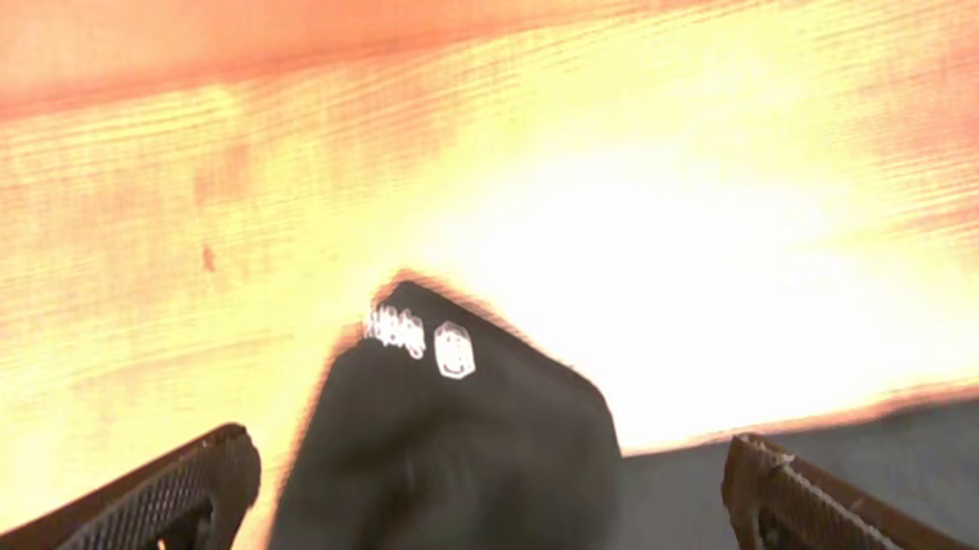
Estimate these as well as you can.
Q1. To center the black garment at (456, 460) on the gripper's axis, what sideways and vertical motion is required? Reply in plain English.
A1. Approximately 2 cm to the left and 13 cm down.

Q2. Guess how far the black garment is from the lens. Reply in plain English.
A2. It's about 26 cm away.

